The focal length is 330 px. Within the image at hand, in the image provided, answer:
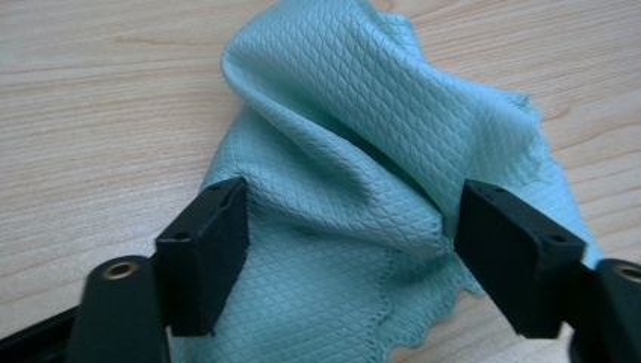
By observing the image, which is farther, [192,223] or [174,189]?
[174,189]

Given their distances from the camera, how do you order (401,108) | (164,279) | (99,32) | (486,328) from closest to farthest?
(164,279) < (401,108) < (486,328) < (99,32)

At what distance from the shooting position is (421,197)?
0.287ft

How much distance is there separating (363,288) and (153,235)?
0.235ft

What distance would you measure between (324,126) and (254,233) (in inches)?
1.46

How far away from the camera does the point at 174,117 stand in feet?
0.436

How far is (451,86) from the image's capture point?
0.084 metres

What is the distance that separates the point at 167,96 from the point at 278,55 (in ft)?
0.238

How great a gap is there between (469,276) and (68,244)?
127mm

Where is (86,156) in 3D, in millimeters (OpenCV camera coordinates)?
(-87, -9, 121)

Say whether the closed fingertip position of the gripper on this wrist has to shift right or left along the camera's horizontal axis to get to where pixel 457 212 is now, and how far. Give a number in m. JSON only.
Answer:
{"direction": "right", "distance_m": 0.027}

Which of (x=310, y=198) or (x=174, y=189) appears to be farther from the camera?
(x=174, y=189)

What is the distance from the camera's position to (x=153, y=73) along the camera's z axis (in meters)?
0.143

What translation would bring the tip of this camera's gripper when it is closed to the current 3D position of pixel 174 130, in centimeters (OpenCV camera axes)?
(-6.8, -2.8, 1.6)

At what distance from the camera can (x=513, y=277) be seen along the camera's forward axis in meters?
0.069

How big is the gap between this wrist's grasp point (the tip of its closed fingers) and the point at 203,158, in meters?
0.058

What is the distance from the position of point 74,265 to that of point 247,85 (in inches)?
3.12

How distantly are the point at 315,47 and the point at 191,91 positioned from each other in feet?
0.250

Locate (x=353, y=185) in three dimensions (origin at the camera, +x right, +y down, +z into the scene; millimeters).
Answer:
(8, 1, 86)

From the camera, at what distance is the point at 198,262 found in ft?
0.206

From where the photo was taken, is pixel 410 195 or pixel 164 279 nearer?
pixel 164 279

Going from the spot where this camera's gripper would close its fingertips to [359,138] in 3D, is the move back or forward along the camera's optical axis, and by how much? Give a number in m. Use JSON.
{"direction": "back", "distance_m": 0.021}

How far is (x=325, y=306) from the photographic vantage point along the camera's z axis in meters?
0.087

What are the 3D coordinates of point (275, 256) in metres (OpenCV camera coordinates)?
(-0.013, 0.021, 0.093)

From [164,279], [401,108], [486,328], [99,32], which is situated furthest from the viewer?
[99,32]

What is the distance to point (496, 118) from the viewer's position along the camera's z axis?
3.55 inches

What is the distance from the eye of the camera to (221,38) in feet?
0.513
